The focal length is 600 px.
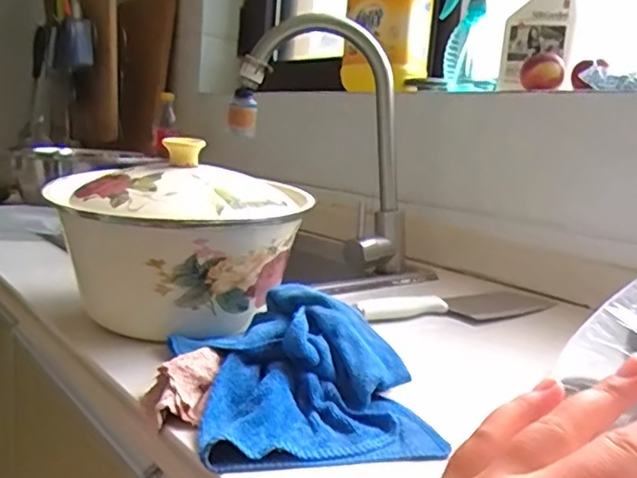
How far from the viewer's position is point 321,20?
69.7 cm

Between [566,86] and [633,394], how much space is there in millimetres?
601

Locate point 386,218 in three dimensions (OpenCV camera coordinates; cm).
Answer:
(8.7, -2.7, 77.3)

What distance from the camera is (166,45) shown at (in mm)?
1354

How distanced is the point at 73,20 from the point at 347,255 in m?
0.876

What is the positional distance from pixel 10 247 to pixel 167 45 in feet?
2.241

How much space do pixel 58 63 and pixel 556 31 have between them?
0.955m

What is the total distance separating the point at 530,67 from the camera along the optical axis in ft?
2.468

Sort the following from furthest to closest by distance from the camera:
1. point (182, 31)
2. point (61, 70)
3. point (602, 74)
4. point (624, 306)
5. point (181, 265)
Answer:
point (182, 31)
point (61, 70)
point (602, 74)
point (181, 265)
point (624, 306)

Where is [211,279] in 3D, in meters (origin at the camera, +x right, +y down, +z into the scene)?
(-0.081, 0.031, 0.456)

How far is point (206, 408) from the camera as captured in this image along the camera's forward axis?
0.352 m

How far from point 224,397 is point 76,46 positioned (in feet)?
3.635

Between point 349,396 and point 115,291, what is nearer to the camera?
point 349,396

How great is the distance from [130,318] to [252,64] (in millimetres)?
377

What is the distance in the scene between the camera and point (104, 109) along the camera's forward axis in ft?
4.439

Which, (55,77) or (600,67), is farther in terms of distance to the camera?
(55,77)

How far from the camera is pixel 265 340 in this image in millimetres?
391

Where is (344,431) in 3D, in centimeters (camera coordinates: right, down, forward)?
(1.5, 11.2, 35.0)

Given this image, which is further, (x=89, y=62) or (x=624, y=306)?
(x=89, y=62)

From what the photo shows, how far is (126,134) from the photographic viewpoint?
1388mm

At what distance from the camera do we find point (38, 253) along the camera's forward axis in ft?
2.745

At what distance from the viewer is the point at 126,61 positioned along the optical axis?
1.308 m

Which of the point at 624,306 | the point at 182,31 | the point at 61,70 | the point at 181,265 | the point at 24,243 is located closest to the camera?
the point at 624,306
